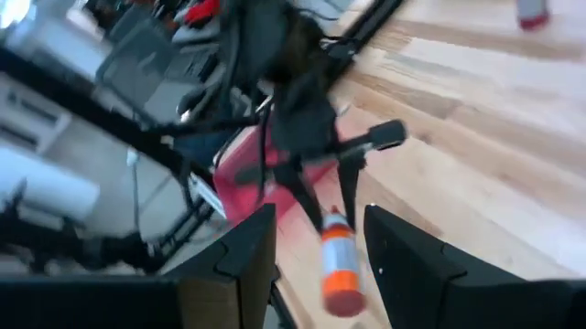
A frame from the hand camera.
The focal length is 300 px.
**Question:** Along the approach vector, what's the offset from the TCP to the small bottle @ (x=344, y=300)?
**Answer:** ~9.9 centimetres

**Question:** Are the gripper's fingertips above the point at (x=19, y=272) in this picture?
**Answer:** yes

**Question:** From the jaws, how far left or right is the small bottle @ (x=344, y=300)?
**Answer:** 3.2 centimetres right

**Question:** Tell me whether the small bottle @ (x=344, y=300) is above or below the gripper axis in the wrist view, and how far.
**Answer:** 13.9 centimetres down

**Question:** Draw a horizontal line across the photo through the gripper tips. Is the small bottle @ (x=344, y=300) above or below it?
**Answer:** below

